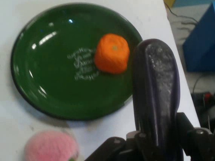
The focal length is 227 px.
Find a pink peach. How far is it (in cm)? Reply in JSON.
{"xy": [49, 152], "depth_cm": 29.6}
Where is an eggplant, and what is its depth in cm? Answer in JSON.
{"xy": [155, 94], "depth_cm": 17.7}
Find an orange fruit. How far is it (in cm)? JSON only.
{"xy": [112, 53], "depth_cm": 35.7}
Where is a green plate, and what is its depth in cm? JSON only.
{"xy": [45, 70], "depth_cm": 38.3}
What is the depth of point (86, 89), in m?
0.384
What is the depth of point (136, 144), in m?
0.133
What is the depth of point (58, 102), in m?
0.362
